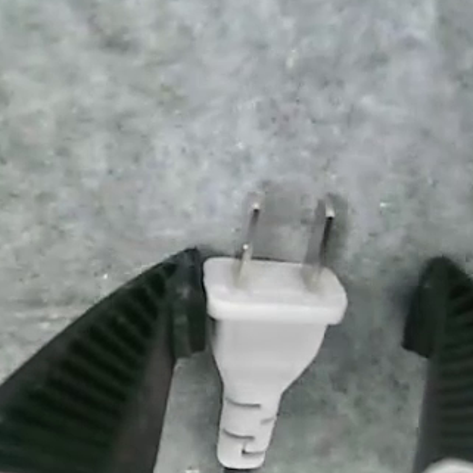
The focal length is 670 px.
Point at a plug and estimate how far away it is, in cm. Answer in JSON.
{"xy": [271, 308], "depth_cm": 12.4}
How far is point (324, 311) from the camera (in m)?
0.125
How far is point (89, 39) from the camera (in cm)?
12.4
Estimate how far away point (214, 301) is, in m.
0.123
